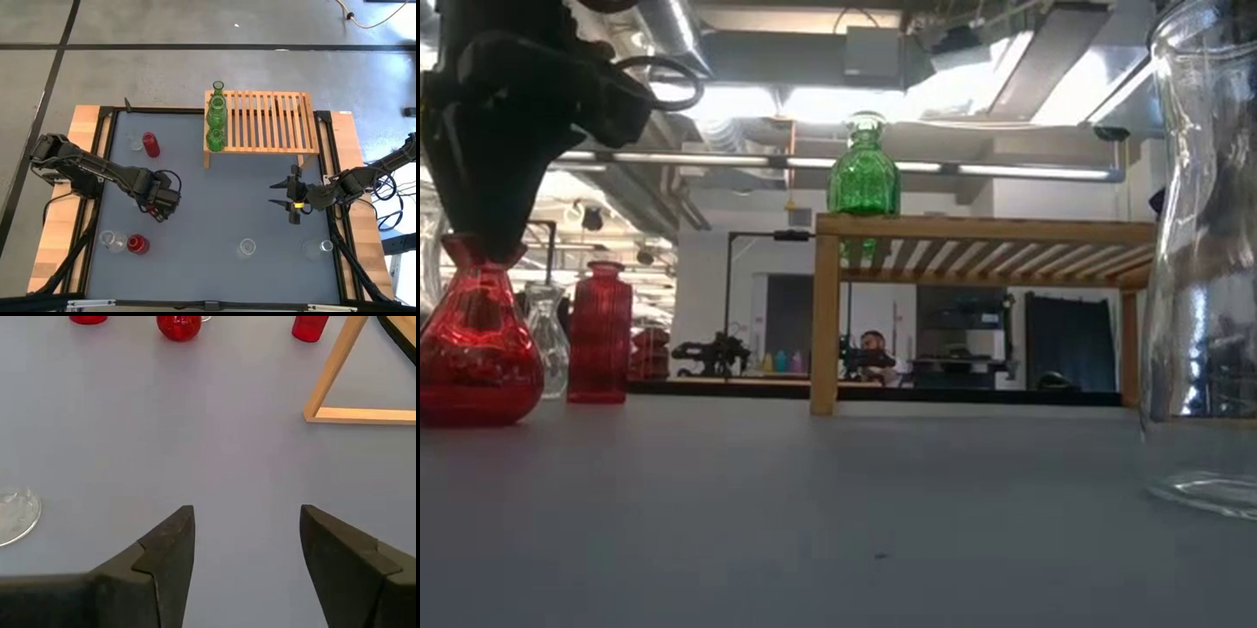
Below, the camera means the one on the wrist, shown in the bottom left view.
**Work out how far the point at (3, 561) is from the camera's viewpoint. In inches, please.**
Its depth is about 8.8 inches.

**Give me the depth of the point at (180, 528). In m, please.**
Looks like 0.082 metres.

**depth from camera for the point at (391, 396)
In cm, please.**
Close to 40.8 centimetres.

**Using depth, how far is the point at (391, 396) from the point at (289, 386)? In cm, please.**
Close to 16.1 centimetres.

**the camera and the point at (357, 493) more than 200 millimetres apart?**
yes

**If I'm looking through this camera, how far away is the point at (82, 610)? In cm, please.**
Somewhere near 3.6 centimetres.

